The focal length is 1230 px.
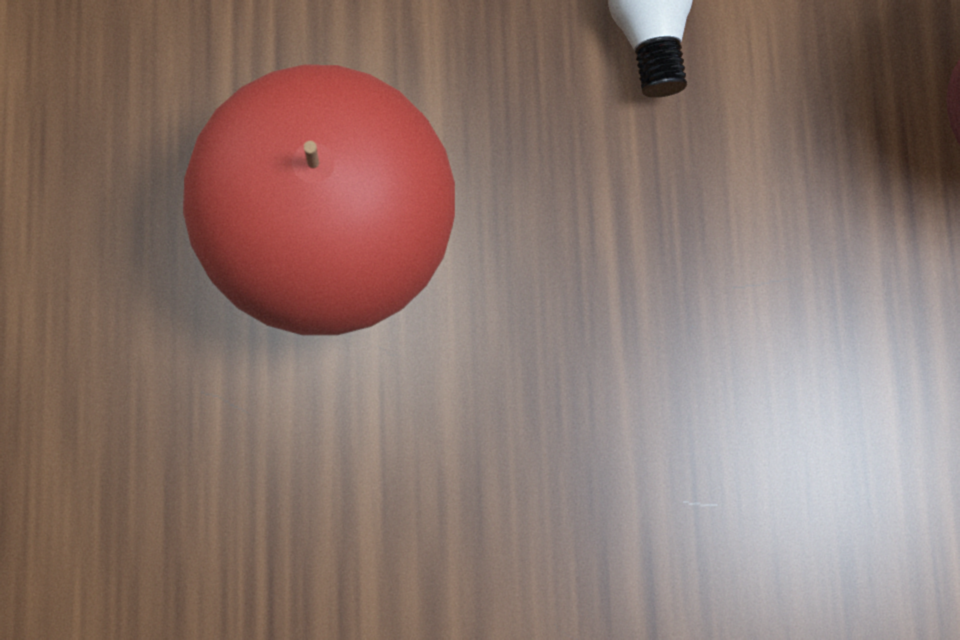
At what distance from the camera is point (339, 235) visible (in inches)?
10.05

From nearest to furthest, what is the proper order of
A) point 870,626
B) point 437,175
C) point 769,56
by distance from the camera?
point 437,175, point 870,626, point 769,56

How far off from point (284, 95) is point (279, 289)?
4.1cm

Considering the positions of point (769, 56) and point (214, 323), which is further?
point (769, 56)

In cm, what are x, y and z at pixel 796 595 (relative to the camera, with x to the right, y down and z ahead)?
(7.8, 6.8, 30.1)

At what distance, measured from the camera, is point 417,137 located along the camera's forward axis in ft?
0.87

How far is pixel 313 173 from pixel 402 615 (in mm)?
110

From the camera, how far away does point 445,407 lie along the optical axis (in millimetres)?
304

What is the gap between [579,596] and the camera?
11.72 inches

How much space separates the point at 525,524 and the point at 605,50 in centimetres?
12.6

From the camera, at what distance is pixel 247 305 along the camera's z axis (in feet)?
0.89

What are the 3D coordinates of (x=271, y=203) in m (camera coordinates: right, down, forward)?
(-0.043, -0.024, 0.254)

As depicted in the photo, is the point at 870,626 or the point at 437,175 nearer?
the point at 437,175

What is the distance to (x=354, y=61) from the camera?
0.32m

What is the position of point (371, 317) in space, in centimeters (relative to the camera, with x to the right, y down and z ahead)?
(-2.4, -0.1, 27.3)

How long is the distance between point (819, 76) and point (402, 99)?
0.12 meters

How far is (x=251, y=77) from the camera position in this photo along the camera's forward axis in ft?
1.04

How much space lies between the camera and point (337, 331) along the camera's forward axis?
27.6 cm

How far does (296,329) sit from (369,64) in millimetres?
83

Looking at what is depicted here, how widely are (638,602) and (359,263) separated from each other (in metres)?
0.11

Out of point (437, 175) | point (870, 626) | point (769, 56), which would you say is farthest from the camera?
point (769, 56)

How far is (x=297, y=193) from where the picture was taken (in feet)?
0.83
